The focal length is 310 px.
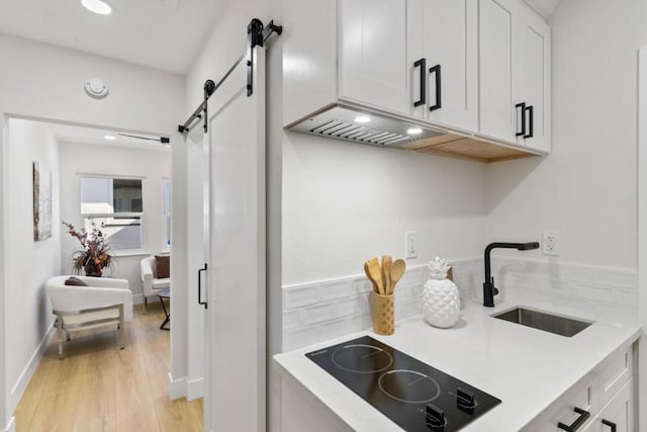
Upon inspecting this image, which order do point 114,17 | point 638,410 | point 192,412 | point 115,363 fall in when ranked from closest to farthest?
point 638,410 → point 114,17 → point 192,412 → point 115,363

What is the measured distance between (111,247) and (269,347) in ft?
15.9

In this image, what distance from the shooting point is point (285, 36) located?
1091 millimetres

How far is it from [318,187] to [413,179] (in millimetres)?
551

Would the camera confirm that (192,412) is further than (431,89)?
Yes

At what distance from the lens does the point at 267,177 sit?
1201 mm

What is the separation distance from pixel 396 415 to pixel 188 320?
2.08 meters

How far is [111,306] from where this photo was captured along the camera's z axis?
11.0 ft

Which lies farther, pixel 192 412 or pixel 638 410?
pixel 192 412

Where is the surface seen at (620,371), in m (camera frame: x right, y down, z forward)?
(1.15, 0.61, 1.22)

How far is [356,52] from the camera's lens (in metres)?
0.88

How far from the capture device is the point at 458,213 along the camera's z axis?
1717 millimetres

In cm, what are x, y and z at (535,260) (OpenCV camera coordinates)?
(113, 24, 168)

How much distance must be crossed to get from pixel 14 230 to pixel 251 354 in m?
2.53

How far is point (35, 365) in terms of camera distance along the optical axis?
2.93 m

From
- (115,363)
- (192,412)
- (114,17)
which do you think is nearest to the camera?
(114,17)

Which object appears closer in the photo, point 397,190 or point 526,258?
point 397,190

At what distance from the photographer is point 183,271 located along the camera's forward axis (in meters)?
2.40

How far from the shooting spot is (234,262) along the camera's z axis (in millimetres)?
1402

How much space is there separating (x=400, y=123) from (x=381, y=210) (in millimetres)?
436

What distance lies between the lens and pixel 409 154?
149 centimetres

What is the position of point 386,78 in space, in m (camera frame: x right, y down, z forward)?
(0.19, -0.42, 0.95)

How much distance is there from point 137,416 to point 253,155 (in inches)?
85.3
